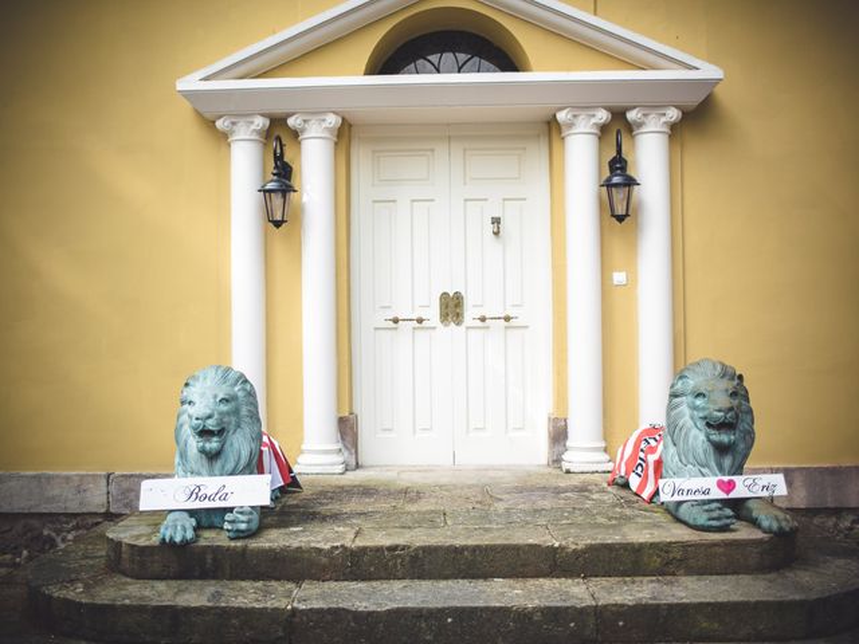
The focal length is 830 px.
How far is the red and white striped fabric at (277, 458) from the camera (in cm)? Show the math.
Opposite edges: (263, 432), (295, 491)
Actual span ≈ 43.2 cm
Span in the image = √((295 − 263)² + (491 − 432)²) = 67 px
Distance from the camera = focal length × actual span ÷ span in the image = 830 × 43.2 ÷ 67 = 535.2 cm
